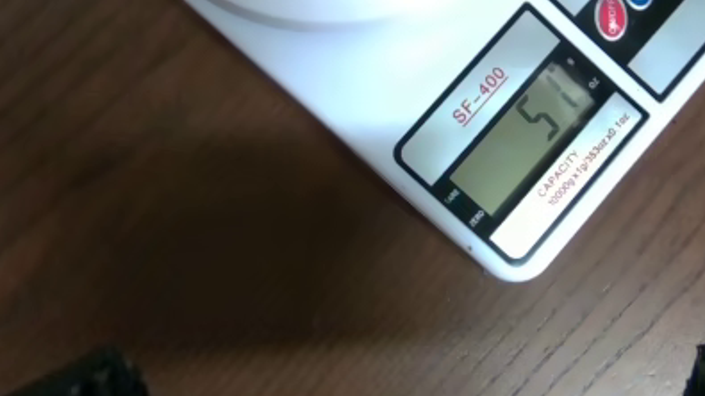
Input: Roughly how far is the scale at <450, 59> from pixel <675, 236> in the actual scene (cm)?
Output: 9.8 centimetres
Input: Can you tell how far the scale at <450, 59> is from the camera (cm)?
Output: 18.2 centimetres
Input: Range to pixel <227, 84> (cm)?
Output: 21.2 centimetres
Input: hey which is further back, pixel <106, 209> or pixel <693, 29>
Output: Pixel <106, 209>
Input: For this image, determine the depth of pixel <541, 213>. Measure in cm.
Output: 17.8 centimetres
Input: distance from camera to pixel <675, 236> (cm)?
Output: 18.7 centimetres
